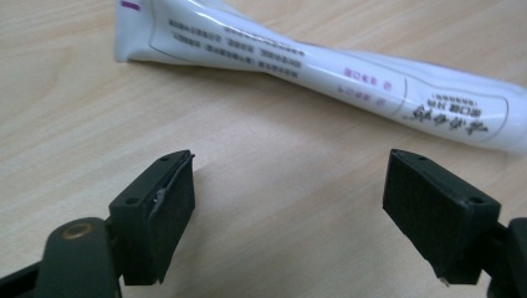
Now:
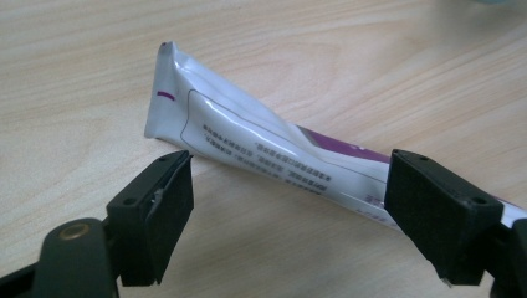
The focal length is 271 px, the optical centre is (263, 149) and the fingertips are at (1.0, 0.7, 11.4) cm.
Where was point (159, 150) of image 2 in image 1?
[133, 74]
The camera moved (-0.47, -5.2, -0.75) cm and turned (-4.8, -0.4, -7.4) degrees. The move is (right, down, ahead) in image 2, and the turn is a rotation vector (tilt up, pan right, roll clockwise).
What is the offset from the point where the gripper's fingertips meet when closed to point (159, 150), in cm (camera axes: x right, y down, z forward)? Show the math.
Same point in image 1: (133, 74)
Lens distortion: small
Without the rotation = (133, 74) rotated by (4.8, 0.4, 7.4) degrees = (144, 33)
Disparity in y = 33 - 150 = -117 px
Pixels from centre = 33 - 149 = -116 px
Depth = (focal length * move down - pixels from centre * move ahead) / disparity = (271 * (-5.2) - (-116) * (-0.75)) / (-117) = (-1409.2 - 87) / (-117) = -1496.2 / (-117) = 12.8 cm
Right of the camera = (x - centre x) * depth / focal length = (159 - 263) * 12.8 / 271 = -4.9 cm
Down from the camera = (y - centre y) * depth / focal length = (150 - 149) * 12.8 / 271 = 0.0 cm
From the fingertips = (right, down, depth) - fingertips = (-4.9, 0.0, 12.8) - (1.0, 0.7, 11.4) = (-5.9, -0.7, 1.4) cm
Between the fingers? no
